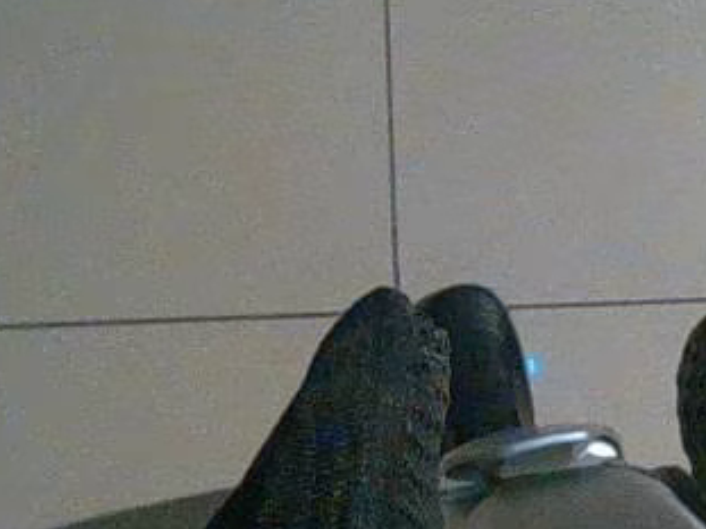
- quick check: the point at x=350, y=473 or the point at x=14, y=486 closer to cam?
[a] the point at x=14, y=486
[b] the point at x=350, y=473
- b
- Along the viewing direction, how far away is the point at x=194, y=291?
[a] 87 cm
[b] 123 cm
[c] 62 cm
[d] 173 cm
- c
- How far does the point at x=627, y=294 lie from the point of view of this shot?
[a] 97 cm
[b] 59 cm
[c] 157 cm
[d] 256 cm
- b
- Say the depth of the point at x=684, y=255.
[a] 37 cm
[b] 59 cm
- b
